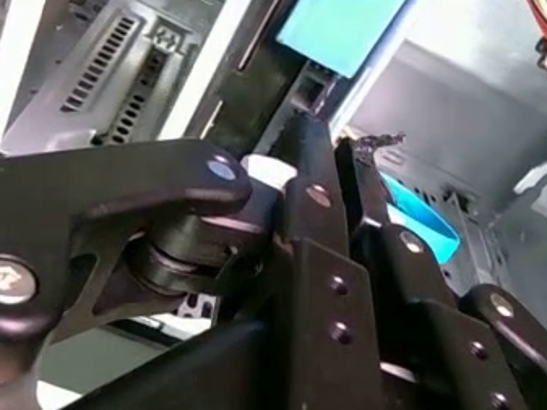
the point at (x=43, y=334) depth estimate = 7.0 cm.
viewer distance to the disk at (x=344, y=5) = 14.2 cm.
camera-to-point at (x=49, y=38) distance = 24.9 cm.
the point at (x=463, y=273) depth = 29.8 cm.
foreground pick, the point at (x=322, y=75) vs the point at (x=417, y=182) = The point at (x=322, y=75).
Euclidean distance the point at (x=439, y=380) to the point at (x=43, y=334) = 5.3 cm.
